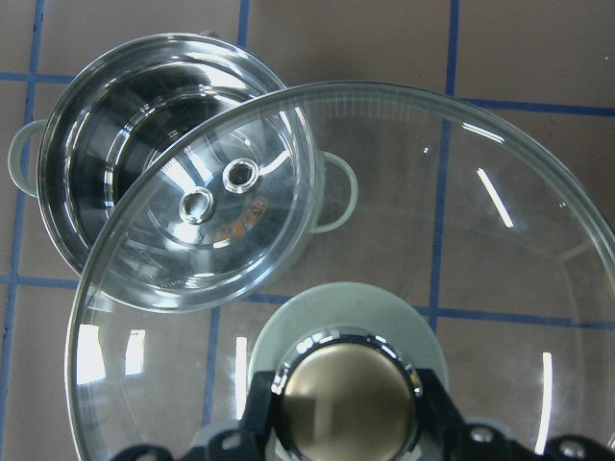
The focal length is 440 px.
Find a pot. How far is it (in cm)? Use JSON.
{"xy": [157, 85], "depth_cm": 41.8}
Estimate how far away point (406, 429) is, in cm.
13.1
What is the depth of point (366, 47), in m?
0.505
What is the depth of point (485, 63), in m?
0.501
